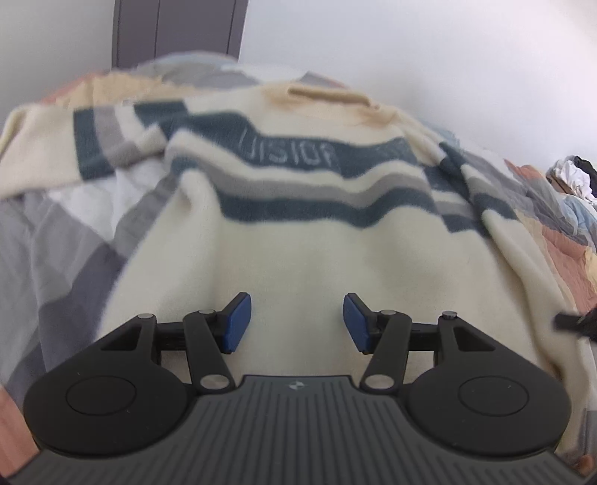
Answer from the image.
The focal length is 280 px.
Question: Depth of the grey door seen at (179, 29) from the viewer? In cm, please. Just the number.
Answer: 109.0

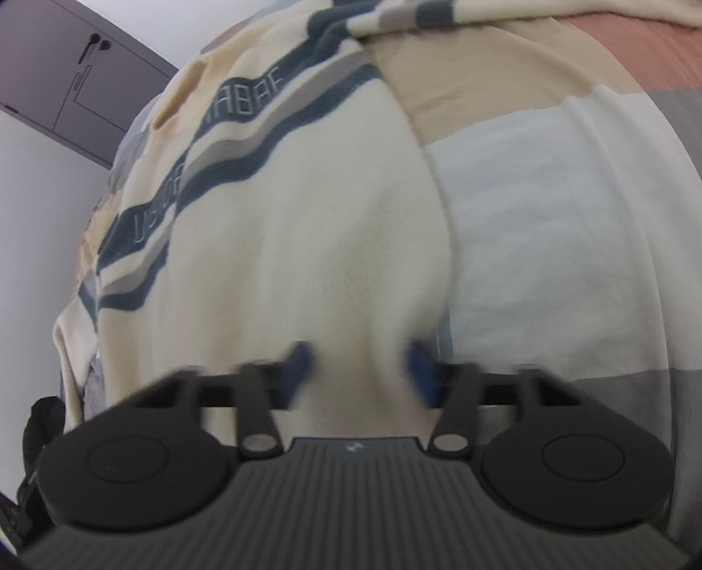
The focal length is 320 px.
Question: Depth of point (418, 64) from the viewer? In cm, please. Just the number.
Answer: 23.5

